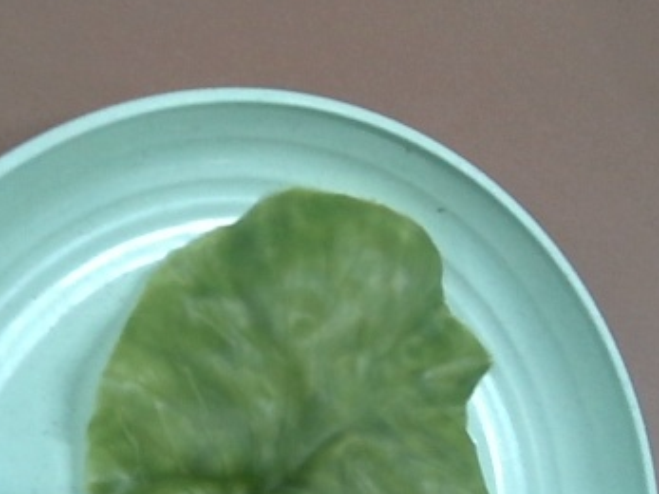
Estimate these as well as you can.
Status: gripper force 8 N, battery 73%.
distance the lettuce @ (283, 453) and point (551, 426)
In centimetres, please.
7.9 cm
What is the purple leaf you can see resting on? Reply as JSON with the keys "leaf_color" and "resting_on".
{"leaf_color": "green, not purple", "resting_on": "plate"}
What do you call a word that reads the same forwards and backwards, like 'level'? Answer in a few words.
A palindrome
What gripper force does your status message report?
The reported gripper force is 8 N.
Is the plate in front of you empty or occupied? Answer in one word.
Occupied
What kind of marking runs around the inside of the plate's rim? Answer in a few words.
Concentric ridges
